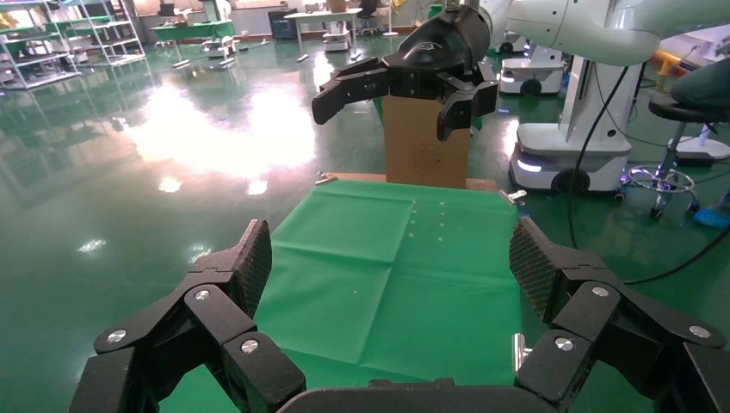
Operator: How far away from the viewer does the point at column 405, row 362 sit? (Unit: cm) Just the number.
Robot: 65.6
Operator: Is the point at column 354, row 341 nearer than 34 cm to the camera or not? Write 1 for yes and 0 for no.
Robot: 0
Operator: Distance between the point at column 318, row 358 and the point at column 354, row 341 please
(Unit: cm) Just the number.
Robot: 7.3
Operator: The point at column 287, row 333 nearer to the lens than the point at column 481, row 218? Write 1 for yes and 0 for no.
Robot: 1
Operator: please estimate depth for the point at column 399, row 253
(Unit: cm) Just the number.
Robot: 90.4
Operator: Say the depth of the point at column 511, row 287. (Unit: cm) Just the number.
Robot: 81.0
